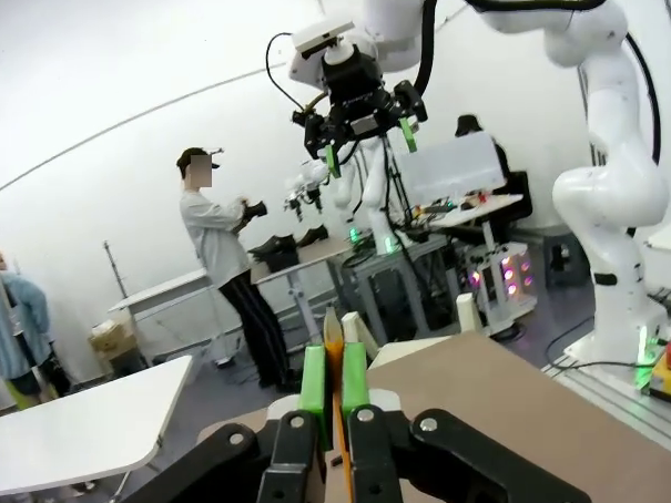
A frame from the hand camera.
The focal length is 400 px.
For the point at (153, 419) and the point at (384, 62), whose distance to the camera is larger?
the point at (153, 419)
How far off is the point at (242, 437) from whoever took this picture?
0.099 m
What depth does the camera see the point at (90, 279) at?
3.629 m
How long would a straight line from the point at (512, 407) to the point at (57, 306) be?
4.474 m
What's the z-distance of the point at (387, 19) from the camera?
0.522 m
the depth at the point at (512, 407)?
0.519 m
